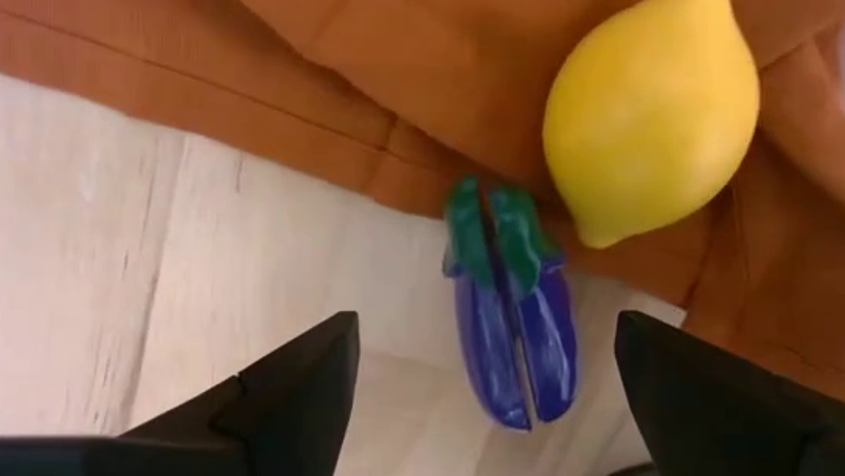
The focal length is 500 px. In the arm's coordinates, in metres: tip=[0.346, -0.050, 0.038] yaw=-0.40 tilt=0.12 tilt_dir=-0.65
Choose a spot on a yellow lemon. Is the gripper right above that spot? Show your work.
Yellow lemon: at (654, 95)
Going straight down, the gripper lands at: (479, 285)
Gap right in the image ≈ 0.033 m
Gap up in the image ≈ 0.049 m
Image right, in the arm's axes = (cos(yaw), sin(yaw)) = (cos(-0.40), sin(-0.40)) = (0.921, -0.389)
Image up, in the arm's axes = (-sin(yaw), cos(yaw)) = (0.389, 0.921)
Move = gap right × image right + gap up × image up = 0.033 × (0.921, -0.389) + 0.049 × (0.389, 0.921) = (0.049, 0.032) m
Goal = tip + move = (0.346, -0.050) + (0.049, 0.032) = (0.395, -0.018) m
Length of the move = √(0.049² + 0.032²) = 0.059 m
Lined up (within 0.02 m)? 0.059 ≥ 0.02, so no
